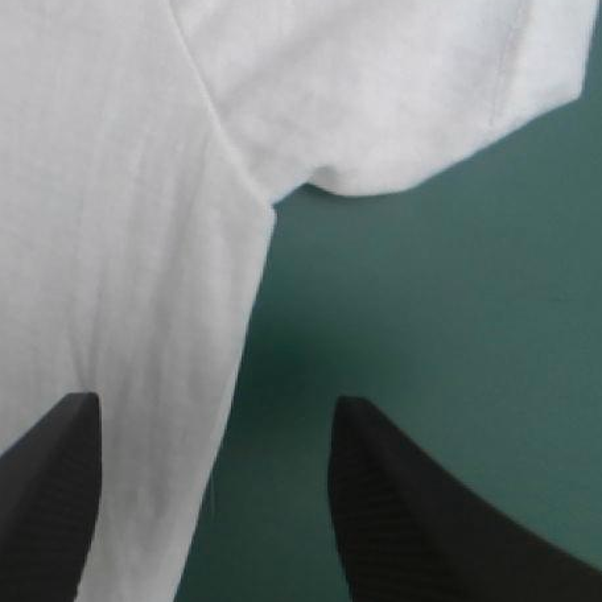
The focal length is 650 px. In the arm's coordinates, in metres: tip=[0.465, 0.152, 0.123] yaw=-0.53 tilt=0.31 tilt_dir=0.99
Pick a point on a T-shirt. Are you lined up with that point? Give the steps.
T-shirt: at (38, 172)
Going straight down, the gripper lands at: (210, 399)
Gap right in the image ≈ -0.042 m
Gap up in the image ≈ 0.053 m
Image right, in the arm's axes = (cos(yaw), sin(yaw)) = (cos(-0.53), sin(-0.53)) = (0.863, -0.506)
Image up, in the arm's axes = (-sin(yaw), cos(yaw)) = (0.506, 0.863)
Move = gap right × image right + gap up × image up = -0.042 × (0.863, -0.506) + 0.053 × (0.506, 0.863) = (-0.009, 0.067) m
Goal = tip + move = (0.465, 0.152) + (-0.009, 0.067) = (0.456, 0.219) m
Length of the move = √((-0.009)² + 0.067²) = 0.068 m
Lined up (within 0.02 m)? 0.068 ≥ 0.02, so no
